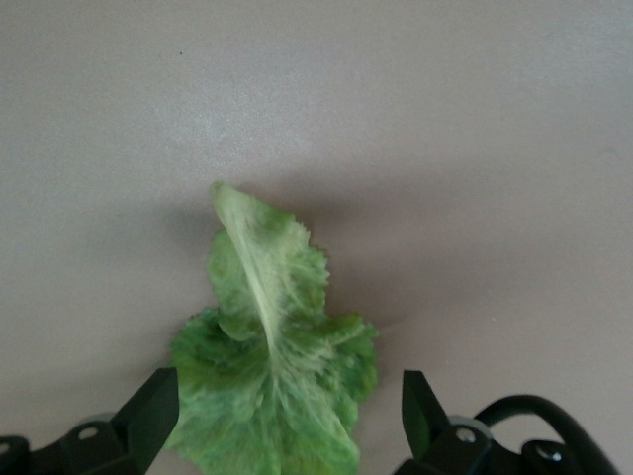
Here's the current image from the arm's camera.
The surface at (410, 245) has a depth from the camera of 209 millimetres.
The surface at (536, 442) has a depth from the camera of 100 millimetres.
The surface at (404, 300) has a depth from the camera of 214 millimetres.
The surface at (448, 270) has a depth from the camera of 214 millimetres.
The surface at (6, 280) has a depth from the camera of 190 millimetres.
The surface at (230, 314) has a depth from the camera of 200 millimetres.
